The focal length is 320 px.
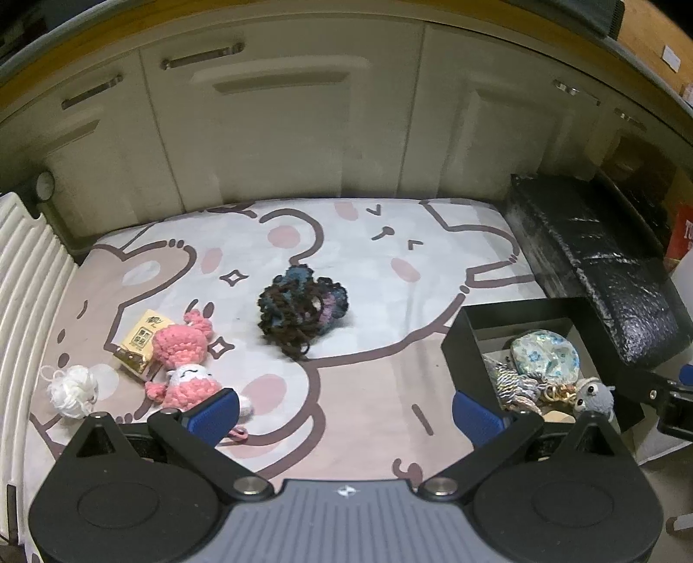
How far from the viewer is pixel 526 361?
314mm

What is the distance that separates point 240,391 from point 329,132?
35.0 centimetres

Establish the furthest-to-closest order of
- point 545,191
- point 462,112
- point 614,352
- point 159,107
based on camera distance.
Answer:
point 545,191 > point 462,112 > point 159,107 > point 614,352

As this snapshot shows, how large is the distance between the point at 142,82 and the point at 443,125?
1.378ft

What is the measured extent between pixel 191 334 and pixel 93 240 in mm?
376

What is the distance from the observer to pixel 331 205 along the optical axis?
0.47 meters

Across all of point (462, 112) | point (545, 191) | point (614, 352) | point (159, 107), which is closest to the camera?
point (614, 352)

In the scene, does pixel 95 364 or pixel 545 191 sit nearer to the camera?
pixel 95 364

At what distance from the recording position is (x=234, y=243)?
1.410ft

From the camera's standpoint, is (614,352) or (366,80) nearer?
(614,352)

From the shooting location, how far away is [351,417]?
0.30 metres

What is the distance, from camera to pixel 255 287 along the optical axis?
38.6 cm

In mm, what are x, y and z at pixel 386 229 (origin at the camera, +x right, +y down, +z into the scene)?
(58, -127, 457)

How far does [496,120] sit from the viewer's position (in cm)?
38.4

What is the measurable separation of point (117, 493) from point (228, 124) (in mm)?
443

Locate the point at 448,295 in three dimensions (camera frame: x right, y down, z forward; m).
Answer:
(0.128, -0.027, 0.393)

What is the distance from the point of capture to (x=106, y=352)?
12.81 inches

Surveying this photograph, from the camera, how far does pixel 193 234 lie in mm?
437

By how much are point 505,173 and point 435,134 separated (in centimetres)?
15.8

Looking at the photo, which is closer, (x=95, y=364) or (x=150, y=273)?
(x=95, y=364)

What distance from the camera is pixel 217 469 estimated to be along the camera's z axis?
0.215ft

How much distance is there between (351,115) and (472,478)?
1.441 feet

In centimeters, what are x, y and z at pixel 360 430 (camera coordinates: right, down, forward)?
(1.3, 10.7, 29.0)
